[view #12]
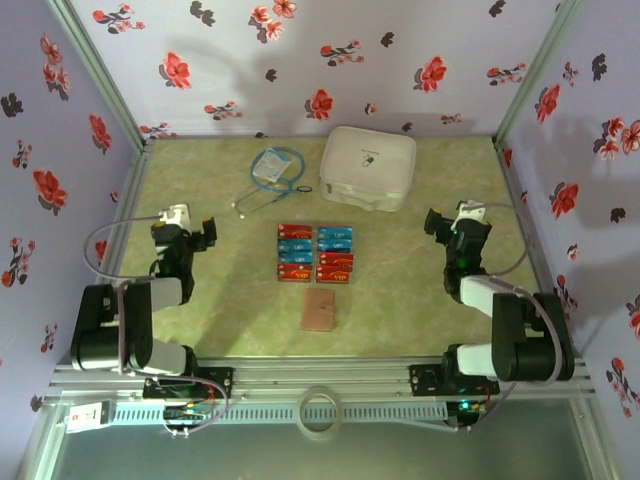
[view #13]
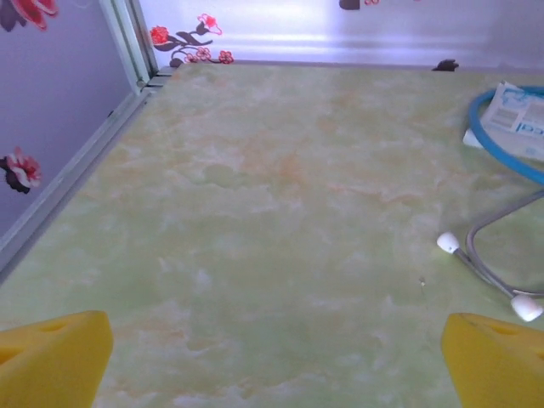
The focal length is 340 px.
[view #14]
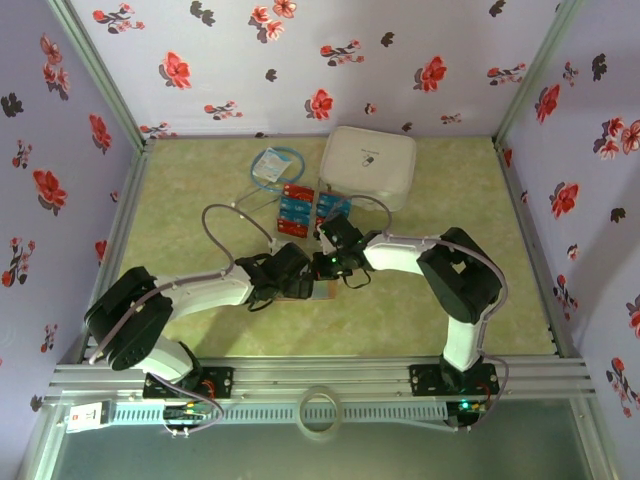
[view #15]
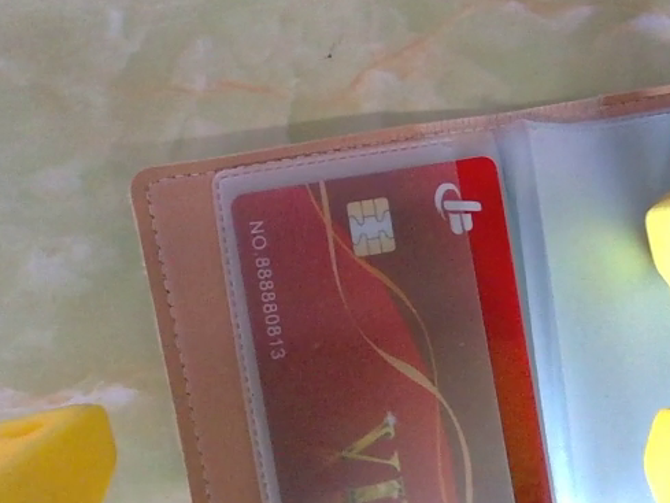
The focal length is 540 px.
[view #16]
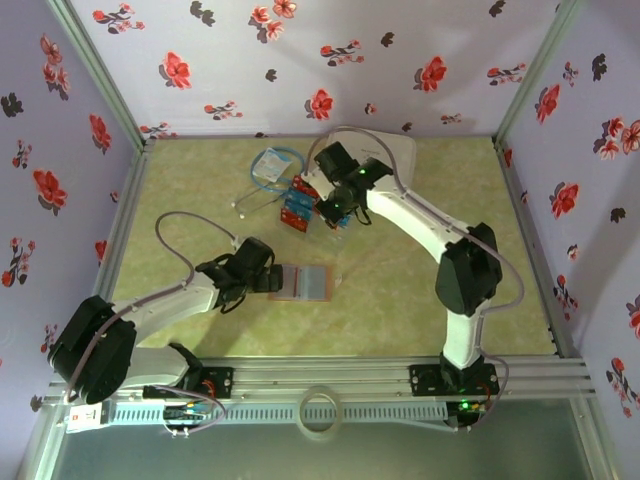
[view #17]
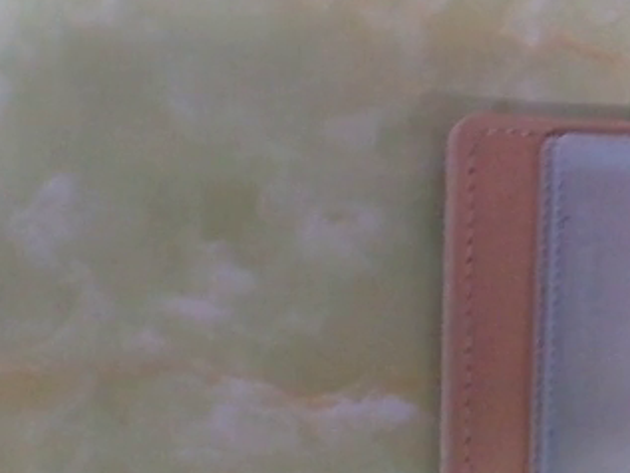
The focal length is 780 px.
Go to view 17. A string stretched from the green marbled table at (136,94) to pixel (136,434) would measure 0.058 metres.
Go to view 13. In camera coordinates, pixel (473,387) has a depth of 0.081 metres.
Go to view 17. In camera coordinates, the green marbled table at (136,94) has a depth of 0.133 metres.
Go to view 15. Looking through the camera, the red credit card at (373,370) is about 0.112 metres away.
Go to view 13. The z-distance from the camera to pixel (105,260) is 0.229 metres.
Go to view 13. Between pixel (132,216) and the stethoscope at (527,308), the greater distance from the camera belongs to pixel (132,216).
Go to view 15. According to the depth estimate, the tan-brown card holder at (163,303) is 0.120 metres from the camera.
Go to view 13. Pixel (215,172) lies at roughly 0.288 metres from the camera.
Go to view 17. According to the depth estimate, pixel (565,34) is 0.142 metres from the camera.
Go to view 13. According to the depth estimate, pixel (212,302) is 0.204 metres from the camera.
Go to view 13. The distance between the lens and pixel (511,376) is 0.069 metres.
